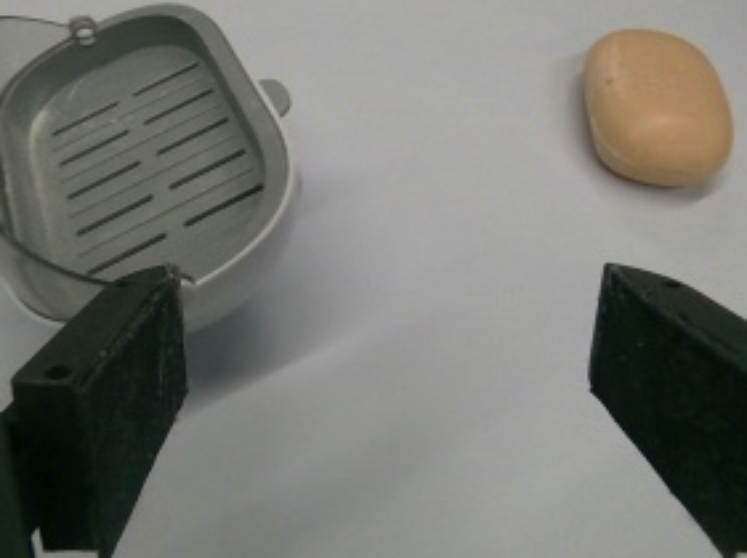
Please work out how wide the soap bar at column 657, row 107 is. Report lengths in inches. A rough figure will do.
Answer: 2
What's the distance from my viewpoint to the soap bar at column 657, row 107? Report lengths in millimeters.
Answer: 228
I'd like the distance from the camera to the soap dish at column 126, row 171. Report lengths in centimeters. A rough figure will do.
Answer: 19
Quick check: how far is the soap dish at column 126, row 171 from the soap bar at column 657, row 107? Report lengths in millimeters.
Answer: 203
